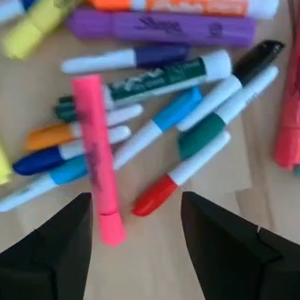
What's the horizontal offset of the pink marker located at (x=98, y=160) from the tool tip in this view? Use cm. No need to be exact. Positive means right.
-2
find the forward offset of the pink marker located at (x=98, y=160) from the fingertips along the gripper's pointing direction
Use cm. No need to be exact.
8
